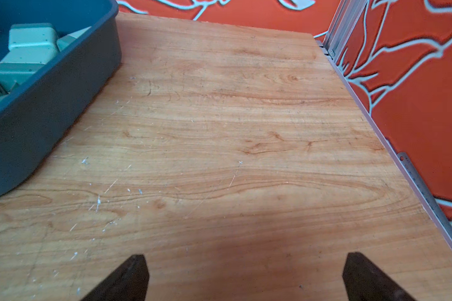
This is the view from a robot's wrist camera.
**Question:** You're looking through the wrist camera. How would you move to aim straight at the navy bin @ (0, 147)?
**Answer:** 161 millimetres to the left and 25 millimetres up to line up with the navy bin @ (0, 147).

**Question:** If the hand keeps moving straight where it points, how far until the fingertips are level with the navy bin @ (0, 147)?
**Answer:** That'd be 58 millimetres.

